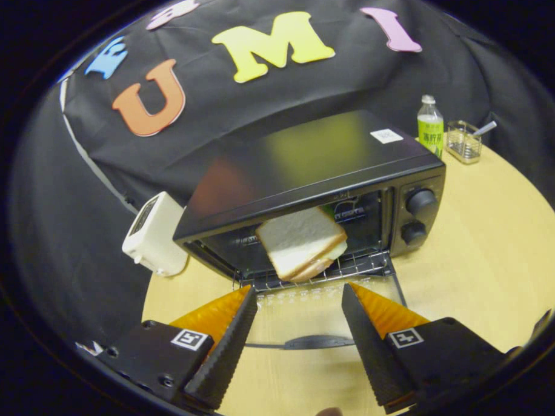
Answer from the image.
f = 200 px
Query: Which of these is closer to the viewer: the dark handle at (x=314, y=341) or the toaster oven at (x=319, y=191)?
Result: Pretty sure it's the toaster oven.
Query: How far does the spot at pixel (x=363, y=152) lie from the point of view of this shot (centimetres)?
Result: I'd say 19.2 cm.
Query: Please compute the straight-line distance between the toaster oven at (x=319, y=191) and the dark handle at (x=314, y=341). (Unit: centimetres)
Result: That's roughly 24.8 cm.
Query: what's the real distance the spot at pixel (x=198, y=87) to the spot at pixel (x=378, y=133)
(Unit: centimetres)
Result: 58.3 cm or so.
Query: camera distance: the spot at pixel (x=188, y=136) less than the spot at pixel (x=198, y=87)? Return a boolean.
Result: False
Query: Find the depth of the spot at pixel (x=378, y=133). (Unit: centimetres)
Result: Depth: 21.1 cm.
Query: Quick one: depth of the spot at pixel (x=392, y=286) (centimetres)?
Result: Somewhere near 23.5 cm.
